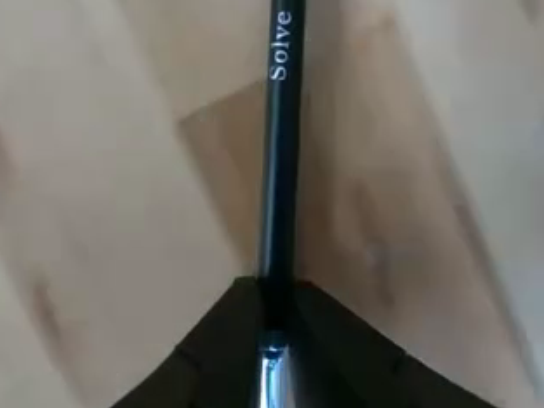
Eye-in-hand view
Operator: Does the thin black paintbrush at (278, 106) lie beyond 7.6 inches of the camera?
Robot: no
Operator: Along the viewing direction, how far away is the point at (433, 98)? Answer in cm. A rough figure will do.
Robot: 10 centimeters
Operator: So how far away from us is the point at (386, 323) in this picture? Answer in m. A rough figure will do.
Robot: 0.10 meters
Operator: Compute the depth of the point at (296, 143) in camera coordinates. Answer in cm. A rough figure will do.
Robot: 10 centimeters
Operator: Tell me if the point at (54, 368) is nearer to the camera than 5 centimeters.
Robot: no
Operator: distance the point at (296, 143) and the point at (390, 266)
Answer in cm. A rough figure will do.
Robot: 3 centimeters
